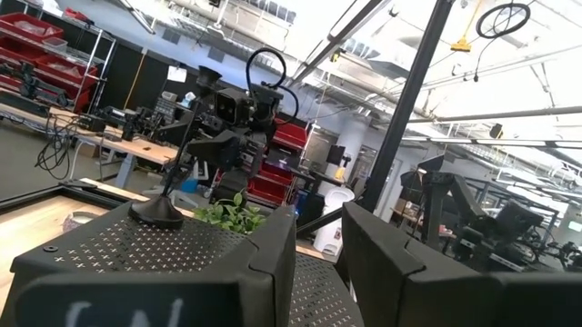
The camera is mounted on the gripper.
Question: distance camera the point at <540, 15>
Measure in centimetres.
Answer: ~257.4 centimetres.

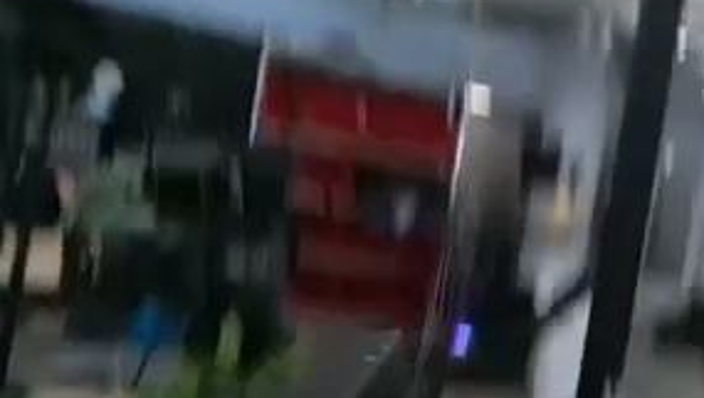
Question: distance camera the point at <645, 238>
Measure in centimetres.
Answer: ~76.1 centimetres.

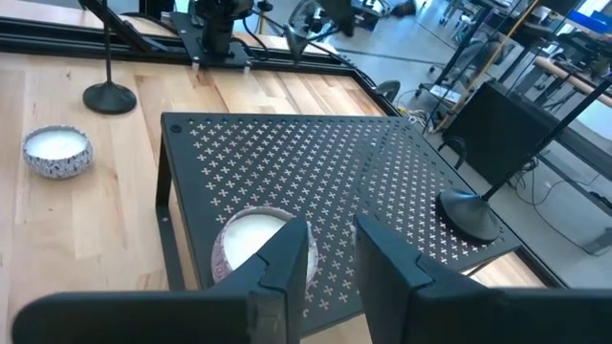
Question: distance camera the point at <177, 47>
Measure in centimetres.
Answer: ~60.0 centimetres.

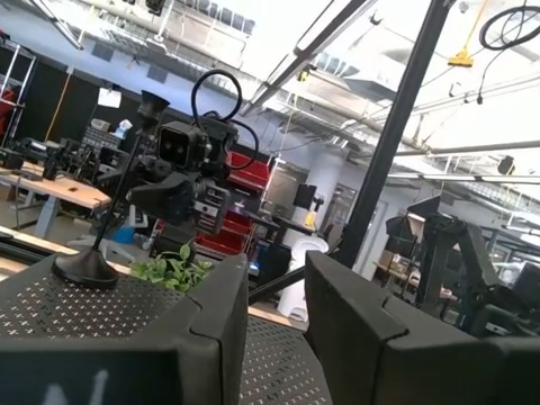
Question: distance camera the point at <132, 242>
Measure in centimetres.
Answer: ~350.5 centimetres.

